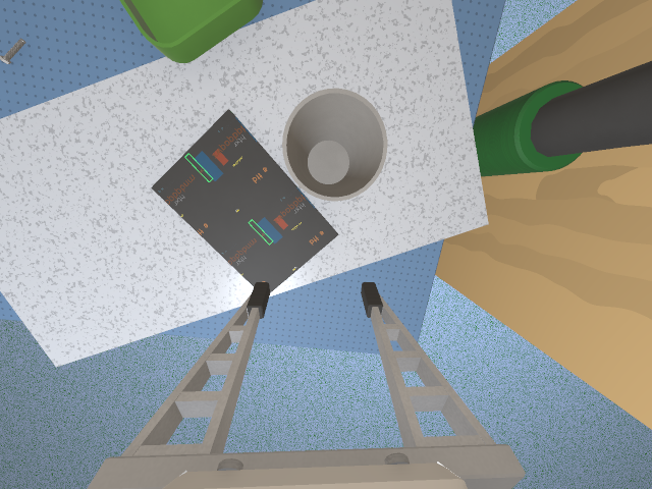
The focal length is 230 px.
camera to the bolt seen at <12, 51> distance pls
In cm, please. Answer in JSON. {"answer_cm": 22.5}
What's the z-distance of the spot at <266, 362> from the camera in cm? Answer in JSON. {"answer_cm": 127.3}
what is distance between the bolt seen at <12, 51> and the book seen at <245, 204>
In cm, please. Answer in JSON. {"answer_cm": 26.0}
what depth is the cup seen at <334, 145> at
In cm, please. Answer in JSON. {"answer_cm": 25.6}
